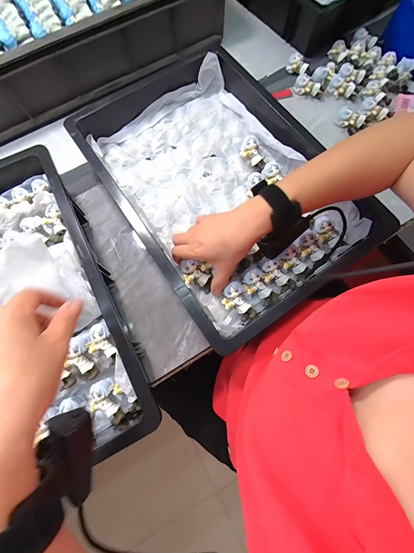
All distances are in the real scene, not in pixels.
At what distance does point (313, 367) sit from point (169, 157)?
413 mm

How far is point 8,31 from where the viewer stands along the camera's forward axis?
45.0 centimetres

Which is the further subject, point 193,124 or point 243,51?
point 243,51

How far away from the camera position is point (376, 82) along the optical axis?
448 mm

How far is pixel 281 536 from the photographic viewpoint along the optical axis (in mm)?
153

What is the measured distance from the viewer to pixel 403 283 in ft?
0.655

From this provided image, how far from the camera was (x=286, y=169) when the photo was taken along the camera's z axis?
42.3 cm

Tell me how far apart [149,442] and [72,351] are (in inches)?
42.29

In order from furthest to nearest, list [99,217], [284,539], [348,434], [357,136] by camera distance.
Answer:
[99,217], [357,136], [348,434], [284,539]

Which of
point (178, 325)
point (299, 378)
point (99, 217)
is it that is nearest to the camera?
point (299, 378)

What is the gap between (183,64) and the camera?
1.387 ft

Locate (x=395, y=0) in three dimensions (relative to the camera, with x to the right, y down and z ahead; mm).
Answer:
(344, -502, 449)

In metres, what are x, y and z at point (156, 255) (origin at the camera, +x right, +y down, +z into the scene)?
(-0.069, -0.029, 0.331)

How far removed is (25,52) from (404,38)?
2.120 feet

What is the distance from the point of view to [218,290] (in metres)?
0.357

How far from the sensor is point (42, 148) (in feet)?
1.235

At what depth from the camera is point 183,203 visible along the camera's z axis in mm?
409

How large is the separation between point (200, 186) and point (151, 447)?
122.2 cm

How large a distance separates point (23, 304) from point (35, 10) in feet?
2.024

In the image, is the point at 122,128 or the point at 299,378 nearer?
the point at 299,378

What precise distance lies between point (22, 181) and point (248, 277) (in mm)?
402

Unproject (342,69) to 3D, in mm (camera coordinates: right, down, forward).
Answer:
(262, -400, 473)

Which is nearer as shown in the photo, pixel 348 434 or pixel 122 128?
pixel 348 434
